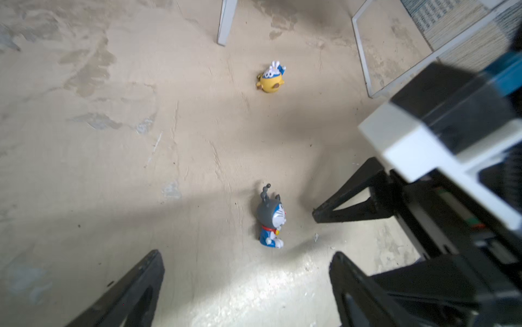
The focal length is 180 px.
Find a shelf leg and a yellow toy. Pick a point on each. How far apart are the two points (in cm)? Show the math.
Shelf leg: pixel (226, 22), depth ≈ 22.7 cm
Yellow toy: pixel (272, 79), depth ≈ 23.6 cm
Offset across the image ≈ 8.5 cm
Depth offset = 23.6 - 22.7 = 0.9 cm
Total distance = sqrt(offset across the image^2 + depth offset^2) = sqrt(8.5^2 + 0.9^2) = 8.5 cm
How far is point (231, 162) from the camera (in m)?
0.21
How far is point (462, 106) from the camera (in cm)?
7.4
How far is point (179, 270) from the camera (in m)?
0.16
